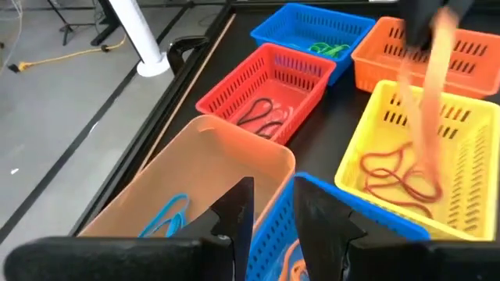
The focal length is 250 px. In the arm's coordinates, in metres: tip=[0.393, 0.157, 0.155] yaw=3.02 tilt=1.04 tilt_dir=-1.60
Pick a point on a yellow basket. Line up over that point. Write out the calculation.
Yellow basket: pixel (464, 211)
Going straight down, the gripper lands at: (292, 269)
Error right in the picture ≈ 0.150 m
Error up in the picture ≈ 0.034 m
Picture right, in the arm's axes = (cos(yaw), sin(yaw)) = (cos(3.02), sin(3.02)) = (-0.993, 0.121)
Picture up, in the arm's axes = (-sin(yaw), cos(yaw)) = (-0.121, -0.993)
Move = error right × picture right + error up × picture up = 0.150 × (-0.993, 0.121) + 0.034 × (-0.121, -0.993) = (-0.153, -0.016) m
New position = tip + move = (0.393, 0.157) + (-0.153, -0.016) = (0.240, 0.141) m
Length of the move = √((-0.153)² + (-0.016)²) = 0.154 m
Lined up before the move (within 0.02 m)? 0.154 ≥ 0.02, so no
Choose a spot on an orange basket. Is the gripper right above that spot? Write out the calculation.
Orange basket: pixel (473, 77)
Going straight down, the gripper lands at: (292, 269)
Error right in the picture ≈ 0.264 m
Error up in the picture ≈ 0.224 m
Picture right, in the arm's axes = (cos(yaw), sin(yaw)) = (cos(3.02), sin(3.02)) = (-0.993, 0.121)
Picture up, in the arm's axes = (-sin(yaw), cos(yaw)) = (-0.121, -0.993)
Move = error right × picture right + error up × picture up = 0.264 × (-0.993, 0.121) + 0.224 × (-0.121, -0.993) = (-0.289, -0.190) m
New position = tip + move = (0.393, 0.157) + (-0.289, -0.190) = (0.104, -0.033) m
Length of the move = √((-0.289)² + (-0.190)²) = 0.346 m
Lined up (within 0.02 m)? 0.346 ≥ 0.02, so no
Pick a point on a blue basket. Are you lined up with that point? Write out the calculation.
Blue basket: pixel (301, 26)
Going straight down, the gripper lands at: (292, 269)
Error right in the picture ≈ 0.057 m
Error up in the picture ≈ 0.384 m
Picture right, in the arm's axes = (cos(yaw), sin(yaw)) = (cos(3.02), sin(3.02)) = (-0.993, 0.121)
Picture up, in the arm's axes = (-sin(yaw), cos(yaw)) = (-0.121, -0.993)
Move = error right × picture right + error up × picture up = 0.057 × (-0.993, 0.121) + 0.384 × (-0.121, -0.993) = (-0.103, -0.374) m
New position = tip + move = (0.393, 0.157) + (-0.103, -0.374) = (0.290, -0.217) m
Length of the move = √((-0.103)² + (-0.374)²) = 0.388 m
Lined up (within 0.02 m)? 0.388 ≥ 0.02, so no
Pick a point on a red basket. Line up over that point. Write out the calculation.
Red basket: pixel (282, 75)
Going straight down, the gripper lands at: (292, 269)
Error right in the picture ≈ 0.013 m (measured in the arm's xy plane; from this camera angle, the point appears left of the landing spot)
Error up in the picture ≈ 0.267 m
Picture right, in the arm's axes = (cos(yaw), sin(yaw)) = (cos(3.02), sin(3.02)) = (-0.993, 0.121)
Picture up, in the arm's axes = (-sin(yaw), cos(yaw)) = (-0.121, -0.993)
Move = error right × picture right + error up × picture up = 0.013 × (-0.993, 0.121) + 0.267 × (-0.121, -0.993) = (-0.045, -0.264) m
New position = tip + move = (0.393, 0.157) + (-0.045, -0.264) = (0.348, -0.107) m
Length of the move = √((-0.045)² + (-0.264)²) = 0.268 m
Lined up before the move (within 0.02 m)? 0.268 ≥ 0.02, so no
